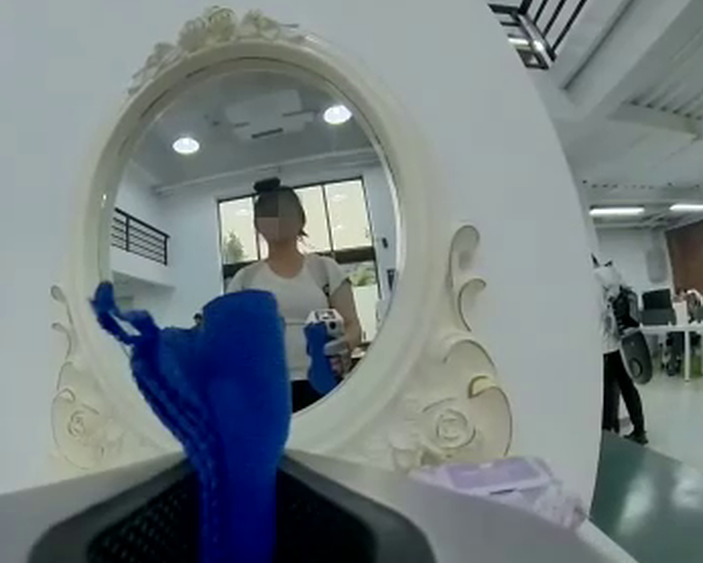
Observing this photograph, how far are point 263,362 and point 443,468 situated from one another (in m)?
0.315

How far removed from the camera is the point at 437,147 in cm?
39.6

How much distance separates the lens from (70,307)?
0.323 m

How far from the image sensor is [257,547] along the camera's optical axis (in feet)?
0.228

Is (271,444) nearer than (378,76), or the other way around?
(271,444)

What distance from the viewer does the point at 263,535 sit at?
0.071 metres

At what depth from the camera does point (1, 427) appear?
287 mm

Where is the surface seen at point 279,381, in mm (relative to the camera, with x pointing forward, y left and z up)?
(88, 21, -30)

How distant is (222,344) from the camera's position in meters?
0.083

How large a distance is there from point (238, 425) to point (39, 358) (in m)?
0.527

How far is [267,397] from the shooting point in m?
0.084

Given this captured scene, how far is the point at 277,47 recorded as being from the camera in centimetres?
39.8

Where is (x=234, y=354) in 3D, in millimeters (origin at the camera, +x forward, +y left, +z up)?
(83, 33, -22)

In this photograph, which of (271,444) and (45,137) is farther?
(45,137)

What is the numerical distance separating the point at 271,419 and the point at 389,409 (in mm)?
290

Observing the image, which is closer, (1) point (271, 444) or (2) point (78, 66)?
(1) point (271, 444)

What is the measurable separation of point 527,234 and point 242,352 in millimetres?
423

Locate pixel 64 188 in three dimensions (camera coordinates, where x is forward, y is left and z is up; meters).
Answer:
(0.352, 0.465, 0.170)

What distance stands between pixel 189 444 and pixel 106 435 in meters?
0.412

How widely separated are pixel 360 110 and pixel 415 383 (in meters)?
0.356

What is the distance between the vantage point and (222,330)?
0.084 metres
